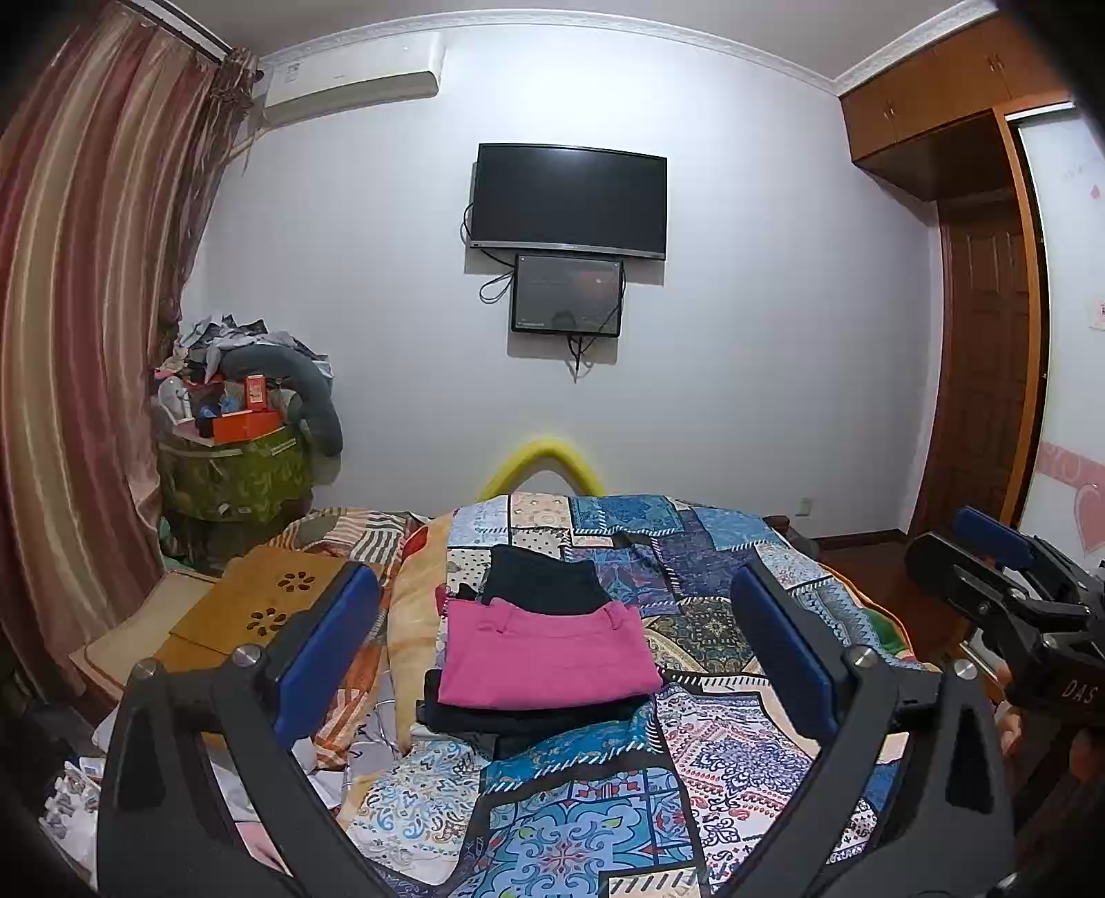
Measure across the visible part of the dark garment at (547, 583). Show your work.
Actual span ≈ 18.5 cm
Endpoints: (488, 572), (607, 594)
Span in the image = sqrt((607 - 488)^2 + (594 - 572)^2) = 121 px
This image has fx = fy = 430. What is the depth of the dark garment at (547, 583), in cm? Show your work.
Distance = focal length * actual span / span in the image = 430 * 18.5 / 121 = 65.7 cm
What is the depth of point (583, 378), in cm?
160.9
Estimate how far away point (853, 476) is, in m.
1.805
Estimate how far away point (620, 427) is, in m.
1.665
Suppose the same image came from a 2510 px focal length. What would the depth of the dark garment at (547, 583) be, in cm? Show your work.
Distance = focal length * actual span / span in the image = 2510 * 18.5 / 121 = 383.8 cm
